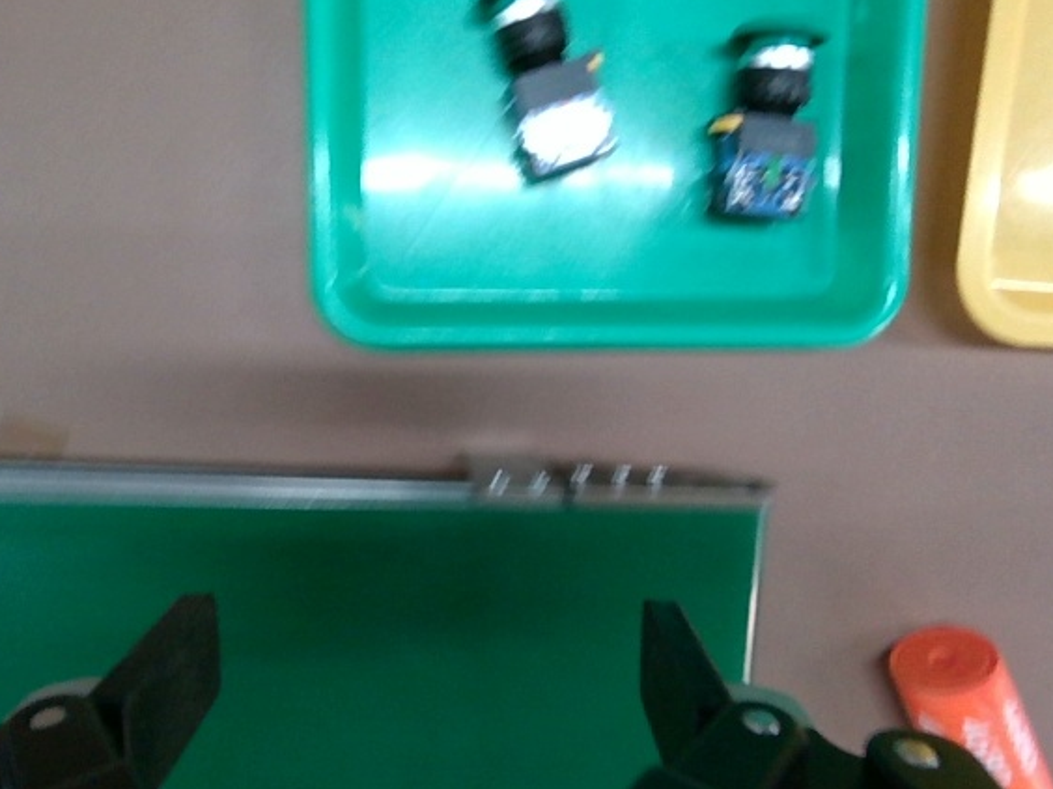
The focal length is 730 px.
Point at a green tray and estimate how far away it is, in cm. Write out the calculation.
Location: (435, 250)
Edge pixels: (310, 126), (915, 126)
Apparent size = 915 - 310 = 605 px
Actual size ≈ 25.0 cm
Depth = focal length · actual size / apparent size = 730 · 25.0 / 605 = 30.2 cm
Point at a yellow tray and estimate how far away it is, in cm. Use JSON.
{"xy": [1016, 267], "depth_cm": 33.2}
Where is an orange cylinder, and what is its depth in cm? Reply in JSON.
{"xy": [951, 674], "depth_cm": 32.6}
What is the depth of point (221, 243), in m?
0.308
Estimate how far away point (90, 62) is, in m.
0.296
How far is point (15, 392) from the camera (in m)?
0.309
